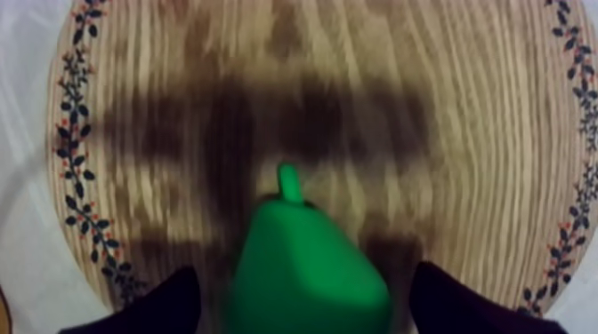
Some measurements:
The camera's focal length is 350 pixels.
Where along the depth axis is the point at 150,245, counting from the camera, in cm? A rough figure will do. 17 centimetres.
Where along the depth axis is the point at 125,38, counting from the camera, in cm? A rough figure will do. 15 centimetres.
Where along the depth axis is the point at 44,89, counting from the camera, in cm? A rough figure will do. 17 centimetres.
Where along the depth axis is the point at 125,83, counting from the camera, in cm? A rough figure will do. 16 centimetres.
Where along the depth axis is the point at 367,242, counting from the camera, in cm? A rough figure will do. 16 centimetres.
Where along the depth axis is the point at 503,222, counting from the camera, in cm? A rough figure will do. 15 centimetres.
